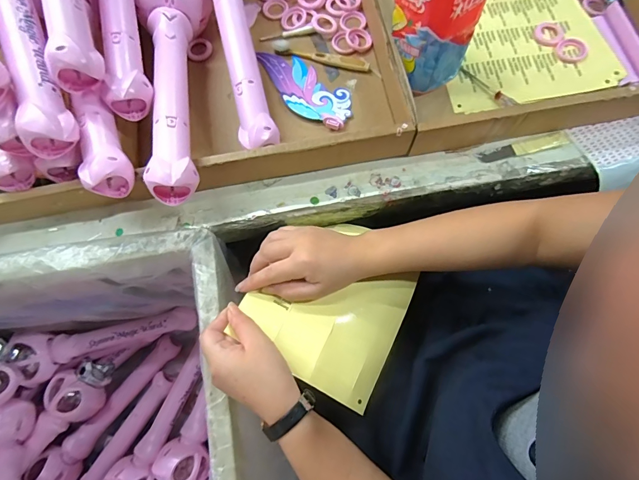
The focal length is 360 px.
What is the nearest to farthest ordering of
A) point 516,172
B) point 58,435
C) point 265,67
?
point 516,172
point 265,67
point 58,435

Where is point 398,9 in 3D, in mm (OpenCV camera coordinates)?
(90, -262, 407)

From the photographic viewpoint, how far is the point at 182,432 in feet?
2.189

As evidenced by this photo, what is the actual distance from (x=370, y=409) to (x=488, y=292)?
0.747 ft

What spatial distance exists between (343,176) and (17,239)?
15.82 inches

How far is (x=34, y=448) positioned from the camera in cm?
61.4

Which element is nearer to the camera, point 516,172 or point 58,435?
point 516,172

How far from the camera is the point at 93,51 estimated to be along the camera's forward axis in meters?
0.356

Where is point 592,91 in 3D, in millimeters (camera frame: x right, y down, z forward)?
(353, -192, 463)

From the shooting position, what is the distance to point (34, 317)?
533 millimetres

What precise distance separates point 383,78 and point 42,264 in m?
0.469

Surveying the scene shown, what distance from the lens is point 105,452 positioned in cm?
66.7

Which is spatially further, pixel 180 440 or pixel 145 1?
pixel 180 440

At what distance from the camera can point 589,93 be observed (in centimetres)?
46.1

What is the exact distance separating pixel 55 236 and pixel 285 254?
0.953 feet

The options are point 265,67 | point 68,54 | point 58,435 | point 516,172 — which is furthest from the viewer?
point 58,435

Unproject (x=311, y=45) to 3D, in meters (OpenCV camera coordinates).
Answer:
(-0.011, -0.273, 0.503)

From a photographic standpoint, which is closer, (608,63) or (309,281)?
(309,281)

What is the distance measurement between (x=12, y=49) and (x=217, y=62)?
0.230 metres

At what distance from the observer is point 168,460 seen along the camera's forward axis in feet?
2.050

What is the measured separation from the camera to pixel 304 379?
36.8 centimetres

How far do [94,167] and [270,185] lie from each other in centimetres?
18.7

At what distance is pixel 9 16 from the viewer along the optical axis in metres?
0.347
